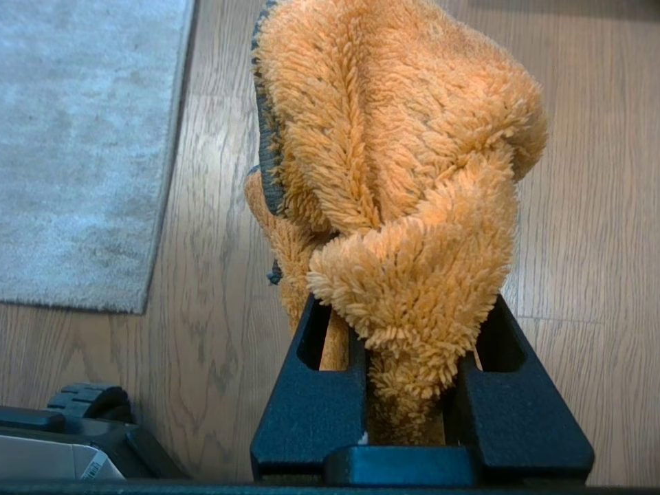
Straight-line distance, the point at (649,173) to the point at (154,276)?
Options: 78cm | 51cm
78cm

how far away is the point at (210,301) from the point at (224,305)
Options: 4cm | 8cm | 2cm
2cm

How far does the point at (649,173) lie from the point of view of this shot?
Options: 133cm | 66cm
66cm

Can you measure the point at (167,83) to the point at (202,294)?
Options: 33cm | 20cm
33cm

